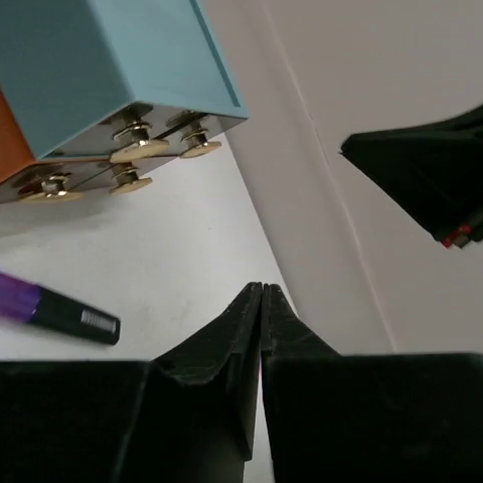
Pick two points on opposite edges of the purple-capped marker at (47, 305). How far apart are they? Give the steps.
Actual size: about 2.3 cm
Edges: (41, 326), (52, 291)
Apparent size = sqrt((52 - 41)^2 + (326 - 291)^2) = 37 px
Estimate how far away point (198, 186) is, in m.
0.515
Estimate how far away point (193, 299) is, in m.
0.422
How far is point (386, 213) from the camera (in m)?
0.627
